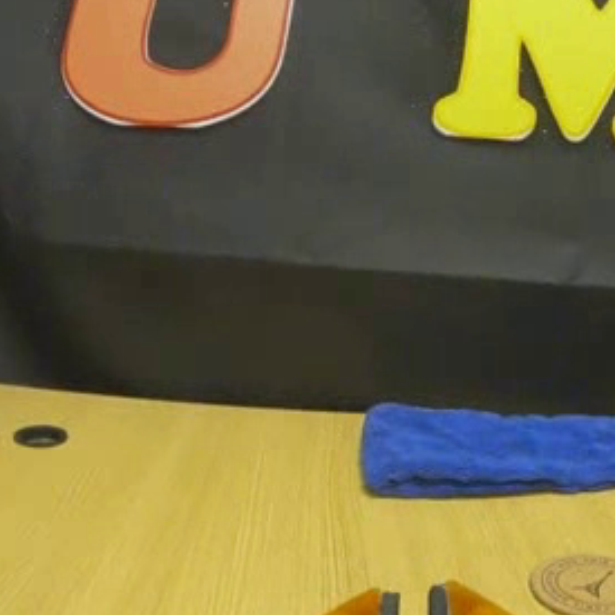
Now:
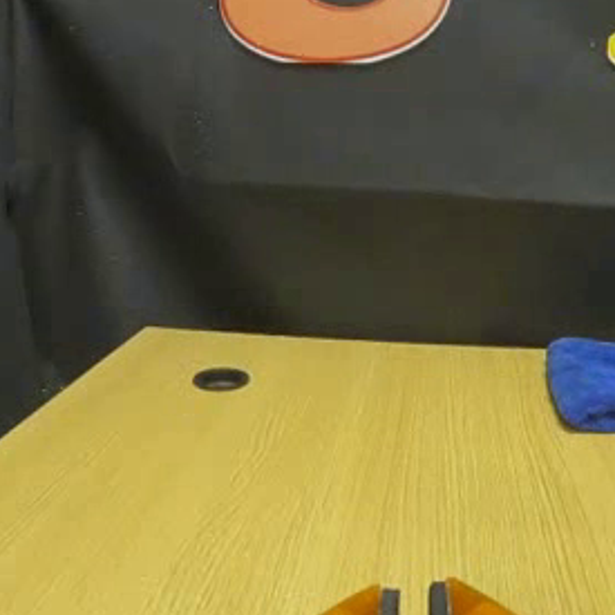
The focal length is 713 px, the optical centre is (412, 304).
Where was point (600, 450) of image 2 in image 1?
[399, 516]
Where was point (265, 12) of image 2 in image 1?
[103, 73]
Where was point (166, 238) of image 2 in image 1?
[0, 294]
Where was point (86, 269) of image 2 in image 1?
out of view
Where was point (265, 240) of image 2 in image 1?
[93, 299]
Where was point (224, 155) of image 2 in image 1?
[57, 213]
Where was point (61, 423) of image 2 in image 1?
out of view
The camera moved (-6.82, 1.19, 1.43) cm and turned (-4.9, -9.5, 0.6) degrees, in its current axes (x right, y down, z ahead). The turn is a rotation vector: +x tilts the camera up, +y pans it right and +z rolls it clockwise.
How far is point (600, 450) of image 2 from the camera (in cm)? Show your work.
Same point in image 1: (399, 516)
Lens distortion: too large to triangulate
Depth ≈ 55.4 cm
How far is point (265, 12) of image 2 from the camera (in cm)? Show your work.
Same point in image 1: (103, 73)
Lens distortion: too large to triangulate
Depth ≈ 74.0 cm
